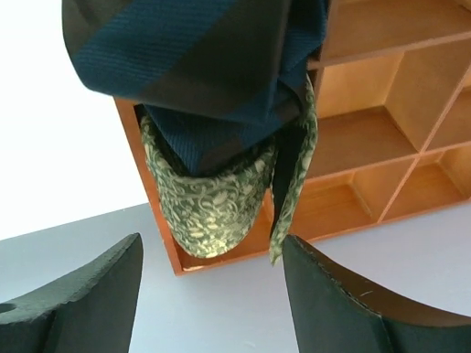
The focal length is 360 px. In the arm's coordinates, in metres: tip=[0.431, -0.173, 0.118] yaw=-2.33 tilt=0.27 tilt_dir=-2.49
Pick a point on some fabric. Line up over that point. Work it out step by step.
Fabric: at (209, 211)
Going straight down, the gripper lands at: (208, 222)
Offset right in the picture ≈ 0.001 m
Offset up in the picture ≈ 0.006 m
Picture right, in the arm's axes = (cos(yaw), sin(yaw)) = (cos(-2.33), sin(-2.33)) = (-0.688, -0.725)
Picture up, in the arm's axes = (-sin(yaw), cos(yaw)) = (0.725, -0.688)
Move = offset right × picture right + offset up × picture up = 0.001 × (-0.688, -0.725) + 0.006 × (0.725, -0.688) = (0.004, -0.005) m
New position = tip + move = (0.431, -0.173) + (0.004, -0.005) = (0.435, -0.178) m
Length of the move = √(0.004² + (-0.005)²) = 0.006 m
Lined up before moving (within 0.02 m)? 0.006 < 0.02, so yes
